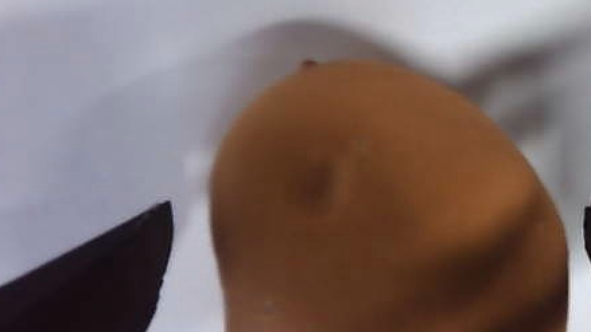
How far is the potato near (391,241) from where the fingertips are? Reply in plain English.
From the fingertips, the distance to the potato near (391,241) comes to 4.4 cm.
